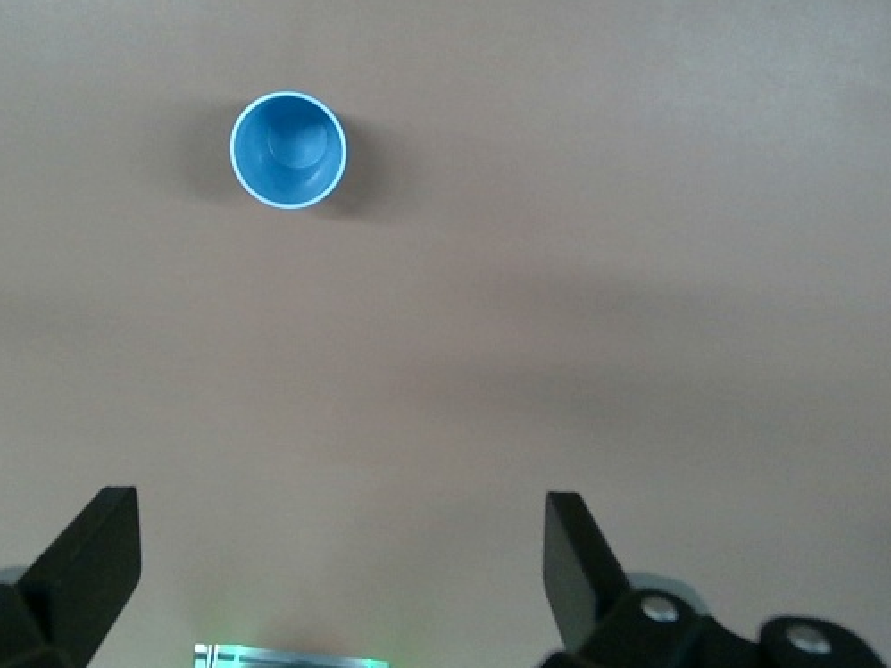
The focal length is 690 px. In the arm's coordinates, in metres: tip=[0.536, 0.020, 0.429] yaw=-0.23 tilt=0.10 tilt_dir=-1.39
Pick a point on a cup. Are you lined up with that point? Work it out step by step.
Cup: at (288, 140)
Where the gripper would land: (354, 218)
Gap right in the image ~ -0.053 m
Gap up in the image ~ 0.067 m
Image right, in the arm's axes = (cos(yaw), sin(yaw)) = (cos(-0.23), sin(-0.23)) = (0.974, -0.228)
Image up, in the arm's axes = (-sin(yaw), cos(yaw)) = (0.228, 0.974)
Move = gap right * image right + gap up * image up = -0.053 * (0.974, -0.228) + 0.067 * (0.228, 0.974) = (-0.036, 0.077) m
New position = tip + move = (0.536, 0.020) + (-0.036, 0.077) = (0.500, 0.097) m
Distance to move = sqrt((-0.036)**2 + 0.077**2) = 0.085 m
Lined up (within 0.02 m)? 0.085 >= 0.02, so no
